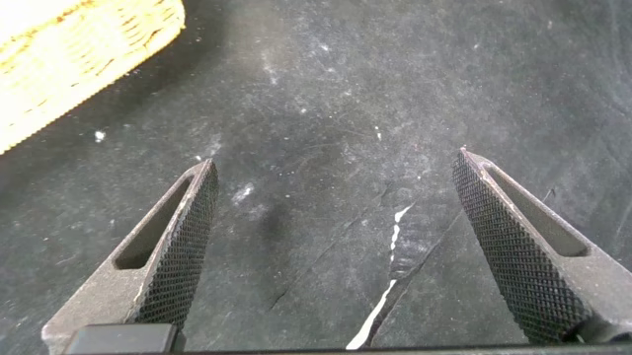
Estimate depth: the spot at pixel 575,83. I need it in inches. approx. 11.5 inches
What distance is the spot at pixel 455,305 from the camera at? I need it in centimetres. approx. 21.2 centimetres
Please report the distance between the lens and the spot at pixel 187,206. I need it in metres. approx. 0.096 metres
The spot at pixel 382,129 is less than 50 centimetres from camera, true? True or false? true
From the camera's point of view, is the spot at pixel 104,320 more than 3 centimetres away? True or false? true
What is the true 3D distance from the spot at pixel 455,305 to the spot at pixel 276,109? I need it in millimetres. approx. 178 millimetres
